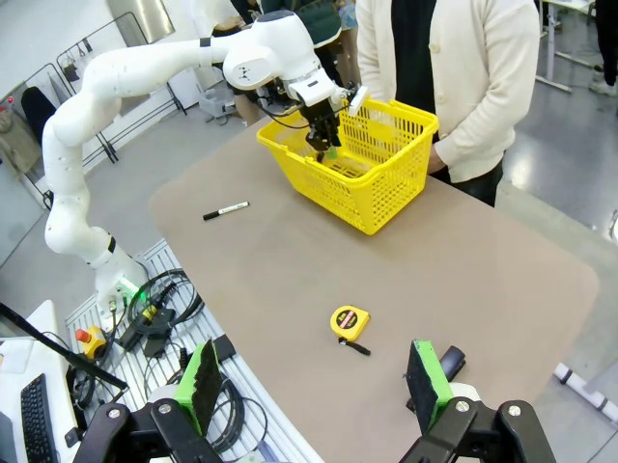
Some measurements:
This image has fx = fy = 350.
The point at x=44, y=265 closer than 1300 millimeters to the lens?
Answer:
Nope
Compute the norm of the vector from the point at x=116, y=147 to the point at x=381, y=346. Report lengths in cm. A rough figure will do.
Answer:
Roughly 440 centimeters
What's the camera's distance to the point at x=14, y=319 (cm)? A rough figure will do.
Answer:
Roughly 47 centimeters
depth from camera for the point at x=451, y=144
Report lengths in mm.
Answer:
Roughly 737 millimeters
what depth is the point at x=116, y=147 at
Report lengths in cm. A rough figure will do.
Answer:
Roughly 388 centimeters
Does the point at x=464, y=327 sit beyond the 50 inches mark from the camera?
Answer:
Nope
